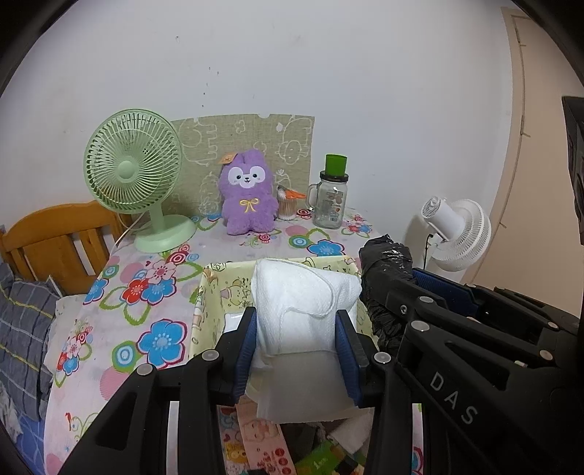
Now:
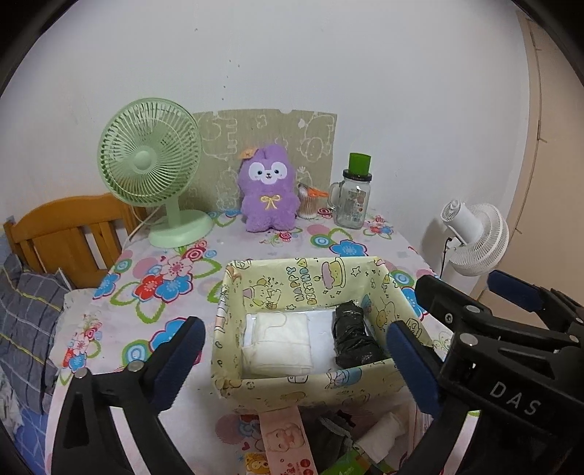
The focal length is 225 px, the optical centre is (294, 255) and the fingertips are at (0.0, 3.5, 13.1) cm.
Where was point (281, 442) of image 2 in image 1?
[256, 432]
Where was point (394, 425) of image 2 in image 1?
[370, 418]
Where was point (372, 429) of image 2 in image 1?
[347, 422]
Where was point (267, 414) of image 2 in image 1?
[243, 406]
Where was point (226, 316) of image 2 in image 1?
[203, 315]
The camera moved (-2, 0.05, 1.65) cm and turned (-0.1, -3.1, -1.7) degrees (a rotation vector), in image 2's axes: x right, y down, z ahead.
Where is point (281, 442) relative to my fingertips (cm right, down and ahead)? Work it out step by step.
Match in image 1: (256, 432)
Lens distortion: too large to triangulate
Estimated depth ≈ 14.7 cm
Right of the camera ≈ -1.1 cm
Down from the camera ≈ 16.4 cm
Offset = (right, down, depth) - fingertips = (-1.1, 16.4, 14.7) - (0.0, 3.5, 13.1) = (-1.1, 12.9, 1.6) cm
Between the fingers? no
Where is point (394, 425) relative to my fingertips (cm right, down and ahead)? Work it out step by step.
Match in image 1: (370, 418)
Lens distortion: too large to triangulate
Estimated depth ≈ 17.0 cm
Right of the camera ≈ 10.7 cm
Down from the camera ≈ 18.1 cm
Offset = (right, down, depth) - fingertips = (10.7, 18.1, 17.0) - (0.0, 3.5, 13.1) = (10.7, 14.6, 3.9) cm
Between the fingers? no
